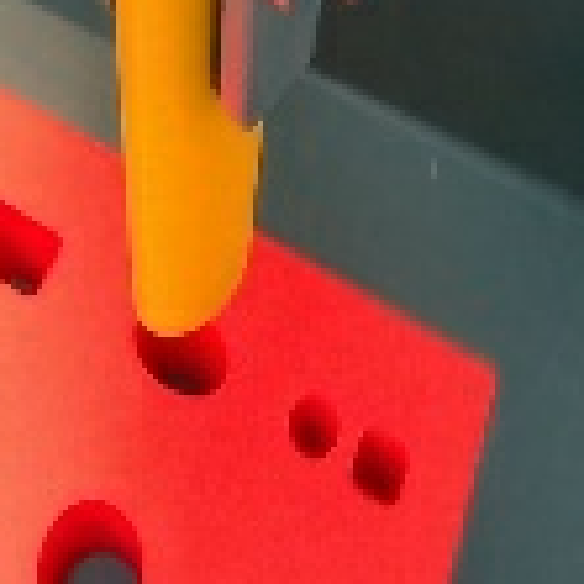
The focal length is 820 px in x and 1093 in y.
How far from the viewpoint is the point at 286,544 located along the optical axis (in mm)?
289

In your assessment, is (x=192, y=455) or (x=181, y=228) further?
(x=192, y=455)

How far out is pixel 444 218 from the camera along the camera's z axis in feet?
1.340

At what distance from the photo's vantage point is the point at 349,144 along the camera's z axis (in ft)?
1.366

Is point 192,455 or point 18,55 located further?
point 18,55

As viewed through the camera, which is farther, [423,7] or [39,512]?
[423,7]

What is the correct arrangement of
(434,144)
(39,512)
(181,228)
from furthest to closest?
(434,144) > (39,512) > (181,228)

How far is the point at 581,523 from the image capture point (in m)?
0.363

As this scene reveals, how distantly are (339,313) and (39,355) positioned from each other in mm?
115

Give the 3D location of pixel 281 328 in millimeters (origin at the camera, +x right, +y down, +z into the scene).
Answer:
(-5, 10, 318)

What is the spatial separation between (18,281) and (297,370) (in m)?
0.132

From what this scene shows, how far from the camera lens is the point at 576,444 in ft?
1.233

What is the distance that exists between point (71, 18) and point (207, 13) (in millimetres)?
318

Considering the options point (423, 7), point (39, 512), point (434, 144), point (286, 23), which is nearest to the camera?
point (286, 23)

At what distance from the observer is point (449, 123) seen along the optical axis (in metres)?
0.421

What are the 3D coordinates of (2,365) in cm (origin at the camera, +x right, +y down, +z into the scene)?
(-10.7, 2.1, 29.5)

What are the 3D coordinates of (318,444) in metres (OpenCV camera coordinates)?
(0.009, 0.043, 0.324)

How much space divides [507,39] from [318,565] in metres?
0.205

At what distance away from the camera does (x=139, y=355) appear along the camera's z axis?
0.320 meters

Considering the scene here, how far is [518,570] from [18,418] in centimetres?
20.1

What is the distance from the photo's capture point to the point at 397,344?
1.064 feet

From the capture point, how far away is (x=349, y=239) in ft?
1.301

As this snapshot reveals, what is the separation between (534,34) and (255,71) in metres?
0.281
